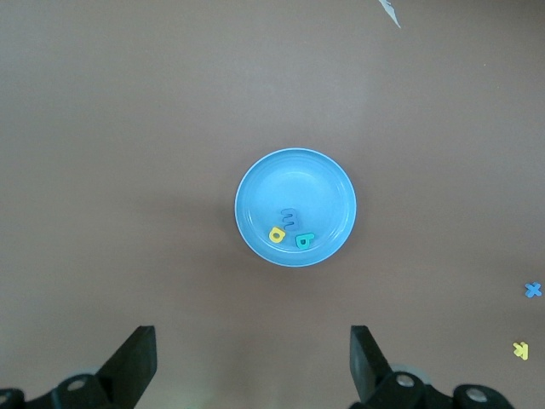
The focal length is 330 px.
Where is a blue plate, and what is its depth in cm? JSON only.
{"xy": [295, 196], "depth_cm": 55.2}
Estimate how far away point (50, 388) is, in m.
0.625
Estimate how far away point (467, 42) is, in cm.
51.2
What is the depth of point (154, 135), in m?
0.539
